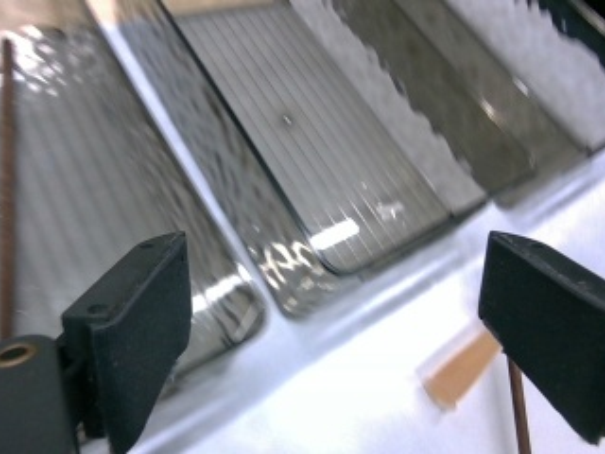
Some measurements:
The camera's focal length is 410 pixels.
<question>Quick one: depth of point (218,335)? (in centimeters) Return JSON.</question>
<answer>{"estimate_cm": 21.6}</answer>
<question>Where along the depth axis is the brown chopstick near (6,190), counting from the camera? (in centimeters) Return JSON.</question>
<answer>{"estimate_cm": 22.0}</answer>
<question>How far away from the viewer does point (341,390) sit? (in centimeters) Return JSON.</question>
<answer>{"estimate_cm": 22.1}</answer>
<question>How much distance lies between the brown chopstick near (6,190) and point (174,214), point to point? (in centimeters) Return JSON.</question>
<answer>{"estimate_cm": 8.8}</answer>
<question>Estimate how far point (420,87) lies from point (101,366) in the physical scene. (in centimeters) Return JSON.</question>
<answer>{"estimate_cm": 27.0}</answer>
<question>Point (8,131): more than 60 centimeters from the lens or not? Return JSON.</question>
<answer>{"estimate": false}</answer>
